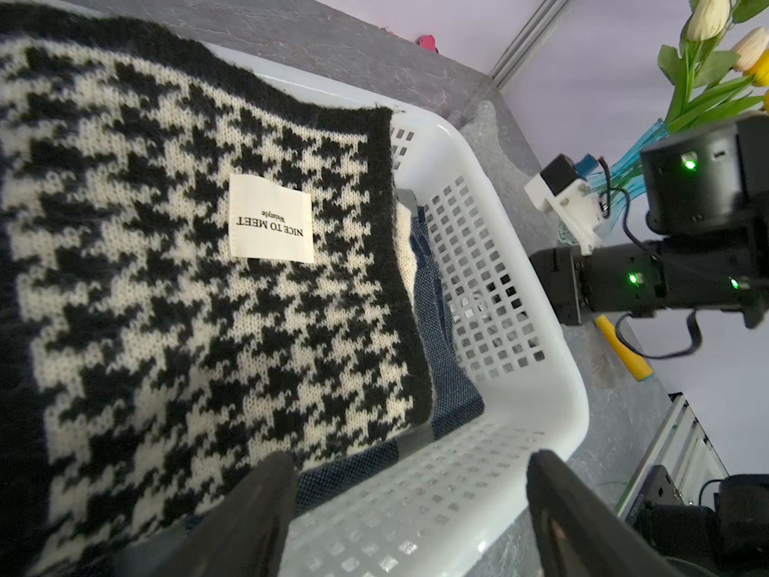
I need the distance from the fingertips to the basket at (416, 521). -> around 3.8 inches
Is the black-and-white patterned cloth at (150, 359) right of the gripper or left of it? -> left
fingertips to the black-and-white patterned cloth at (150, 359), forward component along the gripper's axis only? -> around 2.0 inches
